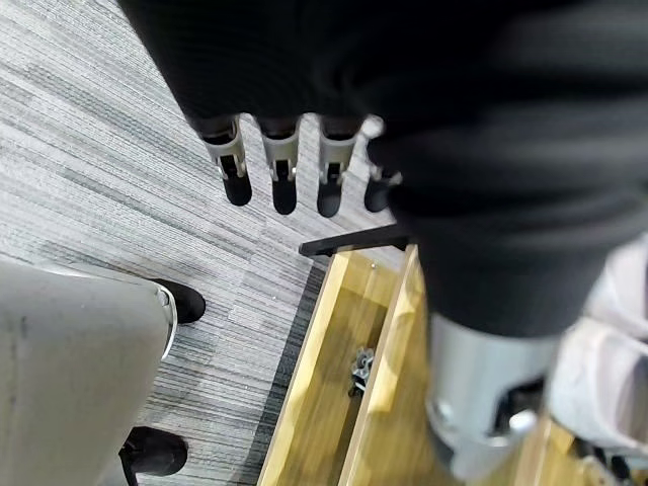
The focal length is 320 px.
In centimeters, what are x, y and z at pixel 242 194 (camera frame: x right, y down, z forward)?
(-4.8, -3.6, 16.9)

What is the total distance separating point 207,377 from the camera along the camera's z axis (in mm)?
565

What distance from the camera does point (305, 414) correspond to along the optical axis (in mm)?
535

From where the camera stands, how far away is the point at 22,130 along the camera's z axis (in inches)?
17.95

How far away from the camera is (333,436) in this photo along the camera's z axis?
0.55m

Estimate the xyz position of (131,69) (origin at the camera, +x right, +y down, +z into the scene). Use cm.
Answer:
(-33.5, -32.4, 52.4)

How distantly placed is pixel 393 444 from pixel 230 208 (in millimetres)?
470

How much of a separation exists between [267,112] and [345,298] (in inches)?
20.28

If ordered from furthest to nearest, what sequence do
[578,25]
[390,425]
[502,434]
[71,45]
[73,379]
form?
[71,45], [390,425], [73,379], [502,434], [578,25]

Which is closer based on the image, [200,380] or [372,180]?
[372,180]

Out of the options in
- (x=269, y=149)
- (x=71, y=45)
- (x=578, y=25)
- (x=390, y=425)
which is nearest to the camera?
(x=578, y=25)

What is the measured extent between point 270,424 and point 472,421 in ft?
2.11

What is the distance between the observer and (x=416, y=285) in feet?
1.38

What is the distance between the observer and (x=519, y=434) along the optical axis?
0.194ft

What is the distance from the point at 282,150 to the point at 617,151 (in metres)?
0.13

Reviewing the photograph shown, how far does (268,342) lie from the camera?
0.62 metres

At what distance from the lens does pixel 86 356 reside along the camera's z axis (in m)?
0.12

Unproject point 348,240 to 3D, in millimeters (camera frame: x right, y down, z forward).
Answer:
(28, -37, 517)

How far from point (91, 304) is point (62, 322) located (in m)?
0.03

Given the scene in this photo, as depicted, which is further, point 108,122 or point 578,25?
point 108,122

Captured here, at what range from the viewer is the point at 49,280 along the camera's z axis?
0.13 m

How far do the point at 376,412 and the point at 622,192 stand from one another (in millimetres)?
395

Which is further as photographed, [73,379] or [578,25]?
[73,379]
